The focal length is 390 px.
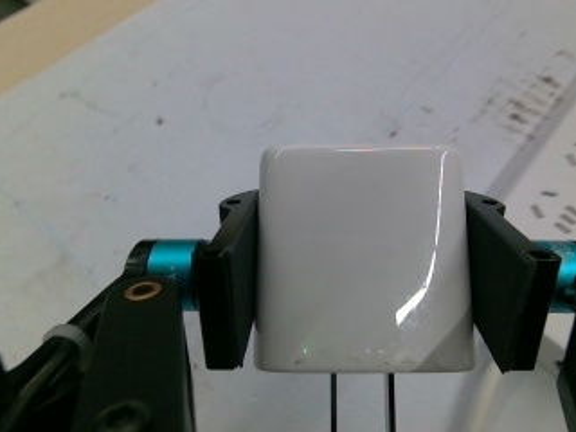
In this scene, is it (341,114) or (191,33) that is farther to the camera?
(191,33)

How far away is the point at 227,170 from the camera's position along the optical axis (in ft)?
0.786

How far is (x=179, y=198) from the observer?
23.3 cm

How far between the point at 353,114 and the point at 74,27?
8.46 inches

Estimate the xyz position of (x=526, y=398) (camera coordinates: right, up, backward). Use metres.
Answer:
(0.115, -0.088, -0.177)

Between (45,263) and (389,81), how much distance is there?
236 mm

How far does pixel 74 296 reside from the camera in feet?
0.694

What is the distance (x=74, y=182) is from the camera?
24.1 cm

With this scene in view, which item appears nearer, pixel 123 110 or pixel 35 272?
pixel 35 272

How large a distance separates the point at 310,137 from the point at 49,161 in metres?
0.159

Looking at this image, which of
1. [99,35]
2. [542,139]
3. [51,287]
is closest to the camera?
[51,287]

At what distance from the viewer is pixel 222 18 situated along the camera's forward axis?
29.7 cm

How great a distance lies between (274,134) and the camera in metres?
0.249

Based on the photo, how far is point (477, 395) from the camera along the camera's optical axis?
0.178m

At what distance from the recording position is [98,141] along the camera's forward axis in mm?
253

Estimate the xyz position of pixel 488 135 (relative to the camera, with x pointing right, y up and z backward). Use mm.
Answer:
(130, 52, -242)

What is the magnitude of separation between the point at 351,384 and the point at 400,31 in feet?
0.810

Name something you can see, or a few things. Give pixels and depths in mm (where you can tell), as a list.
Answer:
- white plug block (359, 258)
- scuffed white mat (121, 135): 254 mm
